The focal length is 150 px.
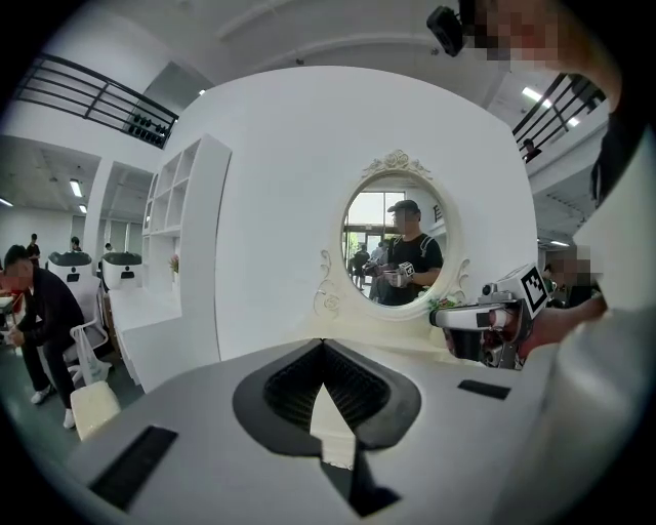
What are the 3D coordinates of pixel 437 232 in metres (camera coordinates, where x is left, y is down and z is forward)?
(-0.452, -0.125, 0.544)

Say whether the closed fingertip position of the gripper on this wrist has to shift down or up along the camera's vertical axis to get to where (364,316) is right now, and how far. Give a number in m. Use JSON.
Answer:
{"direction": "down", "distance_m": 0.168}

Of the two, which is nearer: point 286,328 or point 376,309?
point 376,309

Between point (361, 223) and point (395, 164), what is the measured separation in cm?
29.0

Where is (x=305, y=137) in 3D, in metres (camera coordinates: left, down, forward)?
(0.107, -0.680, 0.703)

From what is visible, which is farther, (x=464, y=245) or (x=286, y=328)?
(x=286, y=328)

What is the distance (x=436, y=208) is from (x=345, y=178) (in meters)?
0.404

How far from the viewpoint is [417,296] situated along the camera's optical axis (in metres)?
0.567

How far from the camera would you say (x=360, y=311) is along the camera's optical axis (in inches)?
24.19

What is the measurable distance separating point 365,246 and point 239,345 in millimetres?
952

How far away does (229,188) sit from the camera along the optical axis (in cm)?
87.3

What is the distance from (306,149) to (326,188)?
27.5cm

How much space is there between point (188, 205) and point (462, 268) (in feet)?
4.520

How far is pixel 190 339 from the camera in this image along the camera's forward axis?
2.360ft

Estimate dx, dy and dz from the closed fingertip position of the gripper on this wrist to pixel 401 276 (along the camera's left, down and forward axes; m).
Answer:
(-0.299, 0.001, 0.482)

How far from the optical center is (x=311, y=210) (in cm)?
69.1

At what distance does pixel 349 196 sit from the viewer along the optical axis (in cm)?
61.7

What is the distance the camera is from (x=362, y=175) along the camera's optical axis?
0.598 meters

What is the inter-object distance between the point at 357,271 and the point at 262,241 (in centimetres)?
50.4

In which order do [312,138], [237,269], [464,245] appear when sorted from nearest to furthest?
[464,245] < [312,138] < [237,269]

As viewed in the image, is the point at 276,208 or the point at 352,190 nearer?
the point at 352,190

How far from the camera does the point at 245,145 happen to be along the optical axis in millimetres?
849

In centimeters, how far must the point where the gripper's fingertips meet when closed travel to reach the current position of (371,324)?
56.7

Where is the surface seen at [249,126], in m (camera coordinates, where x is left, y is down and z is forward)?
(0.560, -1.005, 0.850)

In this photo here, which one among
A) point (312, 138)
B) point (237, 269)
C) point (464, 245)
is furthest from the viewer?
point (237, 269)

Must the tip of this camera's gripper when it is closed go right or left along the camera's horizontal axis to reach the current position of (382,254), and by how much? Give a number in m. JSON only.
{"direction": "right", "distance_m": 0.227}

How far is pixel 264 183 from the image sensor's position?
2.563ft
